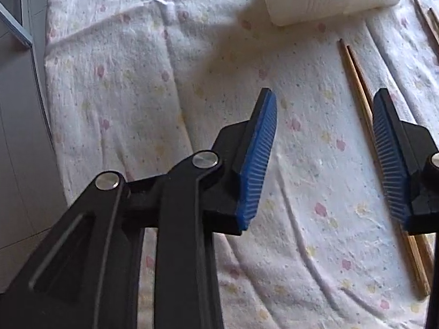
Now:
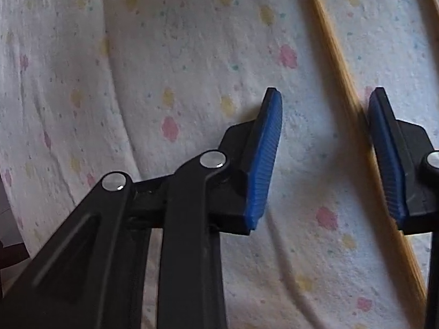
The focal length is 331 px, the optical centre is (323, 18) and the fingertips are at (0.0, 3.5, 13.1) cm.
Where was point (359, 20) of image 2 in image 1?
[331, 106]
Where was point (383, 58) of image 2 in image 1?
[344, 125]
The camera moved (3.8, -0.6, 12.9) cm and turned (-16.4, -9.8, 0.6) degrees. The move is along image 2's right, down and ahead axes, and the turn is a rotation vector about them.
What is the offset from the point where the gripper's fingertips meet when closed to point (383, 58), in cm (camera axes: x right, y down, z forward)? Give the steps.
Same point in image 1: (344, 125)
Lens distortion: too large to triangulate
Depth by eye ~ 13.2 cm
Right of the camera = (x - centre x) * depth / focal length = (383 - 323) * 13.2 / 331 = 2.4 cm
Down from the camera = (y - centre y) * depth / focal length = (58 - 18) * 13.2 / 331 = 1.6 cm
From the fingertips = (right, down, depth) - fingertips = (2.4, 1.6, 13.2) - (0.0, 3.5, 13.1) = (2.4, -1.9, 0.1) cm
Is that point where the fingertips would close? maybe
